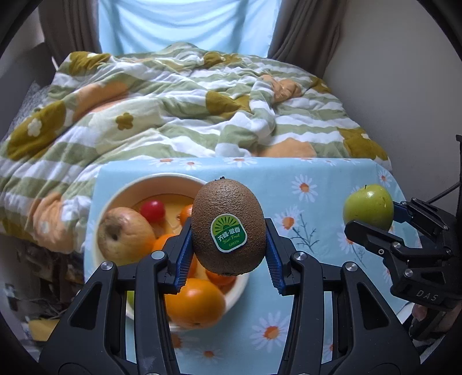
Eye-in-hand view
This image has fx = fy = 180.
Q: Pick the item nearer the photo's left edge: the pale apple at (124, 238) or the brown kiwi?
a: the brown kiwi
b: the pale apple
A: b: the pale apple
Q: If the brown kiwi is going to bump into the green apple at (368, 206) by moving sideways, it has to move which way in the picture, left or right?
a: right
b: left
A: a: right
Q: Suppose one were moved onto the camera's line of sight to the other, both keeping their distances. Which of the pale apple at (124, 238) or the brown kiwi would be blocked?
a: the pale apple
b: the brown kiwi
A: a: the pale apple
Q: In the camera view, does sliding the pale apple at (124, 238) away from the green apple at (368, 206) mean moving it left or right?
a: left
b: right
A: a: left
